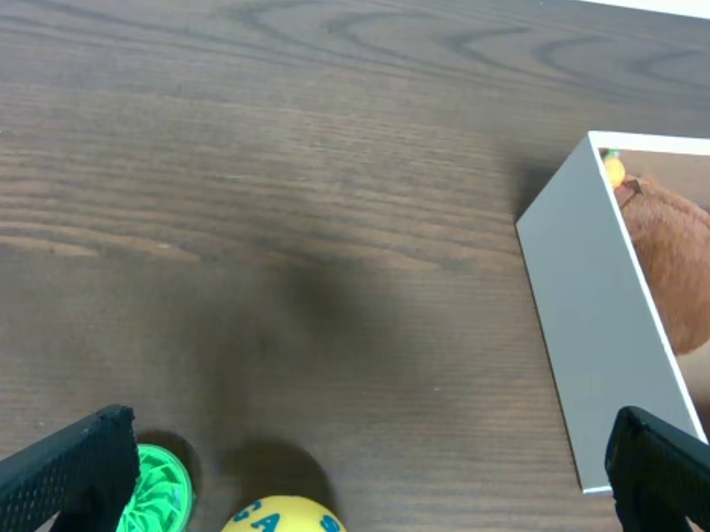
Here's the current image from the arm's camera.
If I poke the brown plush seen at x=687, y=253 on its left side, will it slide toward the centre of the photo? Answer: no
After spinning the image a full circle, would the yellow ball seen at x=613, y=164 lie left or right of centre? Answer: right
